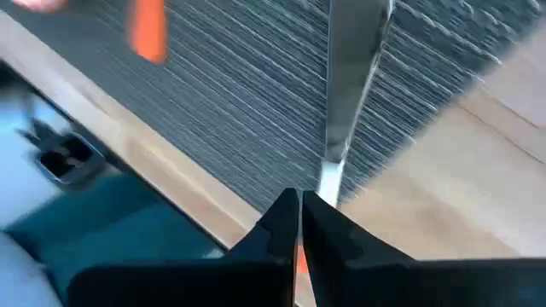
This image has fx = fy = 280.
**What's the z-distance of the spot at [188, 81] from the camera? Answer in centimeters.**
Around 16.2 cm.

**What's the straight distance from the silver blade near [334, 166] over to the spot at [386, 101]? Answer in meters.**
It's about 0.042 m.

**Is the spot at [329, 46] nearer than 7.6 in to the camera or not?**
Yes

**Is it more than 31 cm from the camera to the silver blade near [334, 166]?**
No

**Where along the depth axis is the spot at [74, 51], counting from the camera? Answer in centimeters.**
About 21.6 cm from the camera.

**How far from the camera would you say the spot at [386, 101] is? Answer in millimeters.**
107 mm from the camera.

